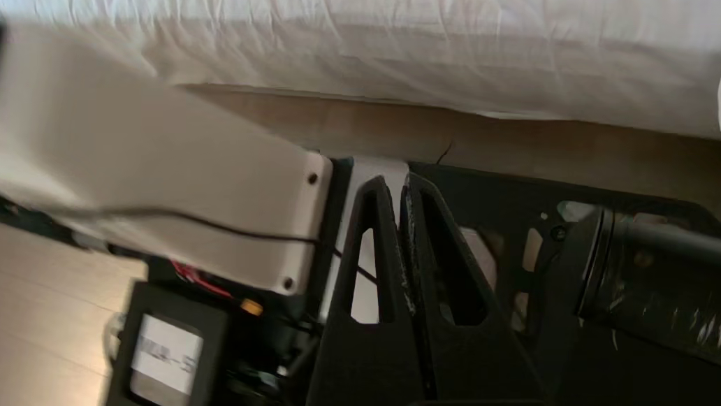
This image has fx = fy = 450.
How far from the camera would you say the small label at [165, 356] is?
47.1 centimetres
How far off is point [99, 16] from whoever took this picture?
77.1 centimetres
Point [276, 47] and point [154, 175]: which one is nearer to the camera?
point [154, 175]
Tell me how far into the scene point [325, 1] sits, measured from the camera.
59.1 centimetres
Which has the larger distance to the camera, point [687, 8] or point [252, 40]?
point [252, 40]
